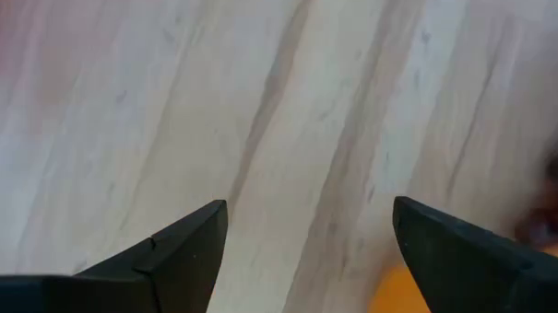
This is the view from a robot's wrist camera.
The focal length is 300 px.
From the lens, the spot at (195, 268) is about 8 cm away.
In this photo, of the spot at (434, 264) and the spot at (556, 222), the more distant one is the spot at (556, 222).
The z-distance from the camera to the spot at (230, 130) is 16 cm.
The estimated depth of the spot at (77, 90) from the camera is 15 cm.
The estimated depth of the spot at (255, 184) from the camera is 16 cm.
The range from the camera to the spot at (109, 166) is 16 cm.
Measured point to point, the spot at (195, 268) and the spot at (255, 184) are 8 cm apart.
